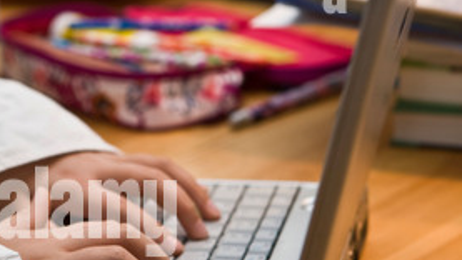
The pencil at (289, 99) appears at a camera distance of fifty-one inches.
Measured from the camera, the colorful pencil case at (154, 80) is forty-nine inches away.
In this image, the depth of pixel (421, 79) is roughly forty-seven inches.
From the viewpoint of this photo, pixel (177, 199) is forty-one inches away.
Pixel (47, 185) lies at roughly forty-one inches from the camera.
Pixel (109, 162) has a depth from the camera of forty-two inches.
